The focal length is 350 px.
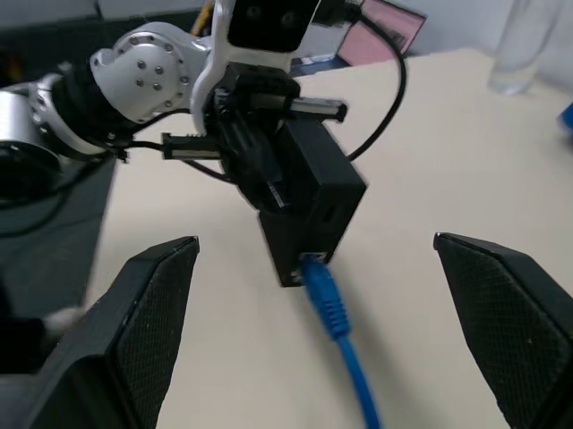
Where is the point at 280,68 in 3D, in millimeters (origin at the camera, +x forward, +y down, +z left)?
(195, -81, 1)

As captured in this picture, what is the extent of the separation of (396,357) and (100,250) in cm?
32.4

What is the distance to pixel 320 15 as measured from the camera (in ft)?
0.596

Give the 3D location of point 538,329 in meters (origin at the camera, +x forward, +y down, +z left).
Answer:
(0.062, 0.021, -0.046)

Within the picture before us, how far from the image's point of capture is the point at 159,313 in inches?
2.87

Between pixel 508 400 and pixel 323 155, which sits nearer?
pixel 508 400

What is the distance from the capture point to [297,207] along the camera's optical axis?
0.149 m

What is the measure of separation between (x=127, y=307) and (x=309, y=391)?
24.2 centimetres

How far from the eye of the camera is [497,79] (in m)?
0.618

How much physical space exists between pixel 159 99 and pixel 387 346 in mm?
264

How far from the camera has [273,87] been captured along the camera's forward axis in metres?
0.183

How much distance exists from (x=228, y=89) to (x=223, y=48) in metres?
0.020

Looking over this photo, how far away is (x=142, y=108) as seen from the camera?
256mm

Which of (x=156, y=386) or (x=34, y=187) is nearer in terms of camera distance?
(x=156, y=386)

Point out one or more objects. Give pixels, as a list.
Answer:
- still-plugged blue cable [334, 308]

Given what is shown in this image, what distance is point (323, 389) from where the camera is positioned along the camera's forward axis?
27.0 centimetres

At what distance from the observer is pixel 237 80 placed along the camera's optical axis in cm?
17.5

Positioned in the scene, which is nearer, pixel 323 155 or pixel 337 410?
pixel 323 155
